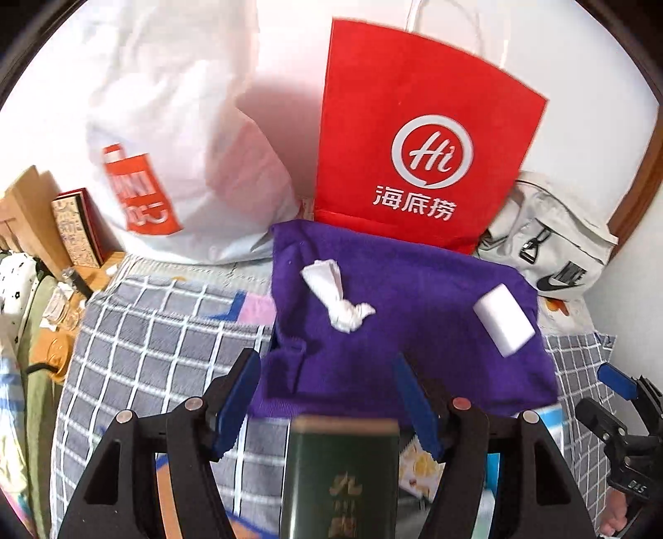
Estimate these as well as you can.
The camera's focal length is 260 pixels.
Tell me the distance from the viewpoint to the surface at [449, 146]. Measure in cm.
20.2
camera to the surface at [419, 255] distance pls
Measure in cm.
30.5
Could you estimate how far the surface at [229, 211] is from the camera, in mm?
212
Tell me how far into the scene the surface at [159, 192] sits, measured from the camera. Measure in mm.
168
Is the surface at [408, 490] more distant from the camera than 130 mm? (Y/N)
Y
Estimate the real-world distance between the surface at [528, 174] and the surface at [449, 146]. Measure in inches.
6.2
